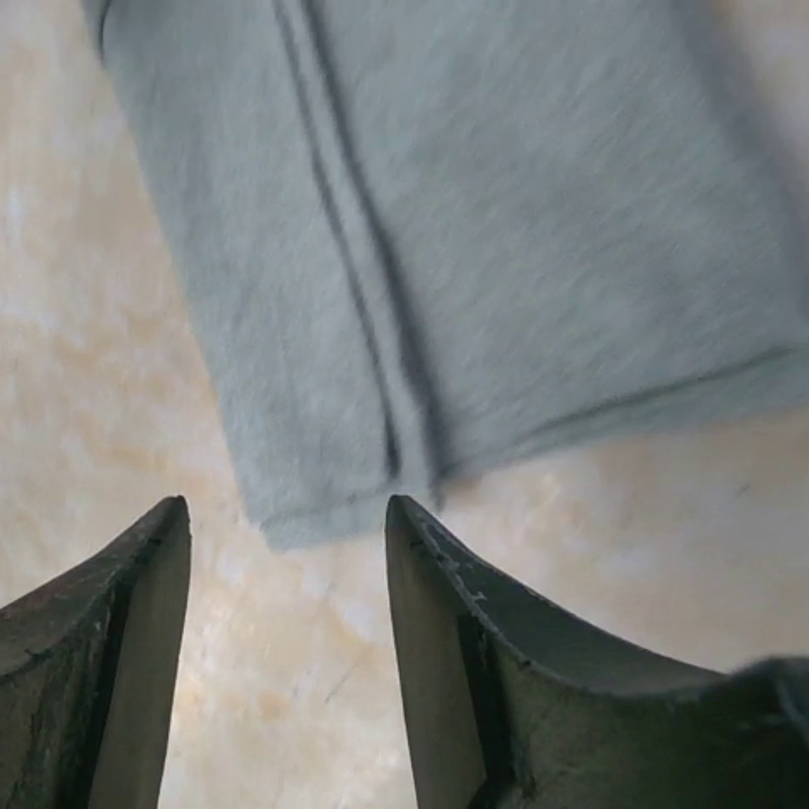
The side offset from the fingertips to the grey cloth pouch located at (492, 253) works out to 56 mm to the right.
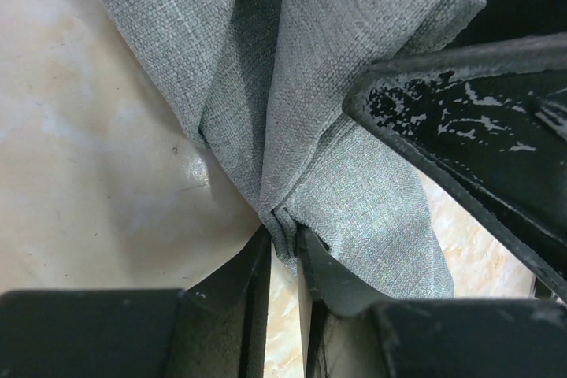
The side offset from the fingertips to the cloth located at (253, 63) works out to 10 mm to the left.
